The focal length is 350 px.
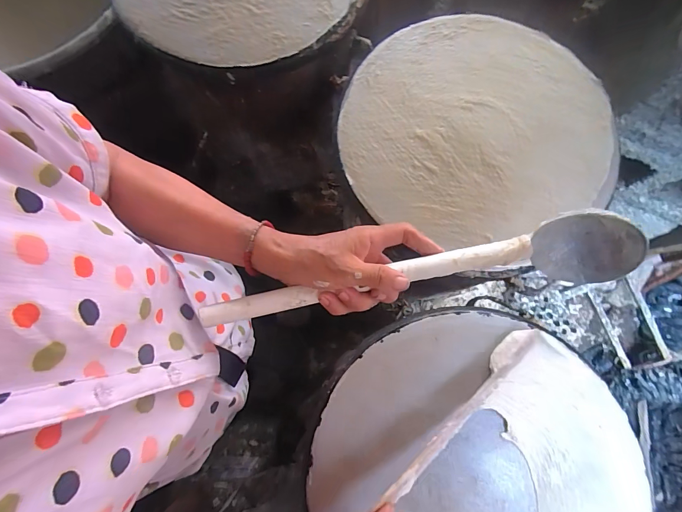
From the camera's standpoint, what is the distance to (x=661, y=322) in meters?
1.253

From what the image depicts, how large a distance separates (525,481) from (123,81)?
1.038 m

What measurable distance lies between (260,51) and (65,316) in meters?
0.445

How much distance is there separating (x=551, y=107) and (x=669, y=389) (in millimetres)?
1150

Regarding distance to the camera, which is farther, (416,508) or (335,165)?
(335,165)

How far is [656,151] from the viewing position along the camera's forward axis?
73.4cm

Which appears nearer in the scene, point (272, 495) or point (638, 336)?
point (272, 495)

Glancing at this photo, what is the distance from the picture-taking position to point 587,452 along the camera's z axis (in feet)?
1.299

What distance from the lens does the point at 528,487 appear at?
1.258 ft

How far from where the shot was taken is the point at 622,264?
0.318m

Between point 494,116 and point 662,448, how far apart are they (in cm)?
133.7

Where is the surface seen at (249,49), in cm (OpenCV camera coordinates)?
(-13.0, -29.3, 49.4)

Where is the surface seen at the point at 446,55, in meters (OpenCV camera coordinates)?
(0.153, -0.290, 0.504)

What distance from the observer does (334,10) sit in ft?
1.679

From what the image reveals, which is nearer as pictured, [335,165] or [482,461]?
[482,461]

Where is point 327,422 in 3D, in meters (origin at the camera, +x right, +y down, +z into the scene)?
(-0.016, 0.194, 0.407)

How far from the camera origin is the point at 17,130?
0.676ft

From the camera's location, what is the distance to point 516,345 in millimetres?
408

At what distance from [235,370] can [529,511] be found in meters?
0.365

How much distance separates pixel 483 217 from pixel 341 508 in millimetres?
384

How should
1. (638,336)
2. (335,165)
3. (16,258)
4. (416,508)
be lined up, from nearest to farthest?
(16,258), (416,508), (335,165), (638,336)

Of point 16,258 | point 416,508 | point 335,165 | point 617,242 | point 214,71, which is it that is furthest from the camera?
point 335,165

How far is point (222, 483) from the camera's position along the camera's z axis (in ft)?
2.737
